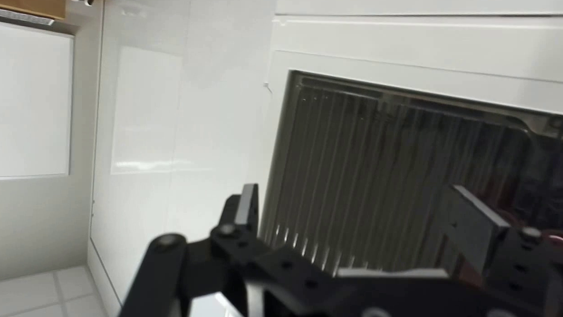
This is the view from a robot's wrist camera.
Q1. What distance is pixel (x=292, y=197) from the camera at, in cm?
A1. The depth is 30.4 centimetres.

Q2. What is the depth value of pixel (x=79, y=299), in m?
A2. It's about 2.219 metres away.

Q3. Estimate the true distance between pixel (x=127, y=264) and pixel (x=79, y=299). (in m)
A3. Looks like 0.785 metres.

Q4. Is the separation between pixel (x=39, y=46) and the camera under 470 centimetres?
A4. Yes

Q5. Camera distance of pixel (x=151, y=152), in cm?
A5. It's about 148.2 centimetres away.

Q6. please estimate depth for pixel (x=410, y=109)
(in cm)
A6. That's 22.6 centimetres.

